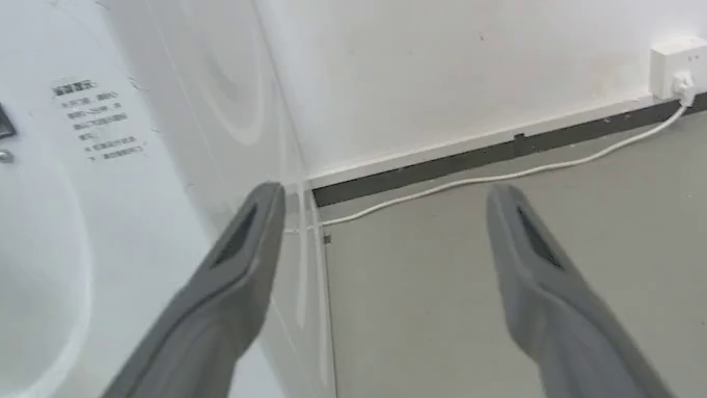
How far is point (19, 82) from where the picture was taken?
I'd estimate 10.0 in.
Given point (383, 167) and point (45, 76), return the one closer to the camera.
Point (45, 76), I think.
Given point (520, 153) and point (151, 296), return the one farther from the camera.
Point (520, 153) is further.
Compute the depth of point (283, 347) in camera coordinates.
Approximately 17.0 in.
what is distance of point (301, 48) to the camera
The camera is 31.9 in from point (301, 48).
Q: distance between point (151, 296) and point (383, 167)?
About 25.2 in.
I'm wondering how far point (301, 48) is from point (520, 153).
Looks like 17.5 in.
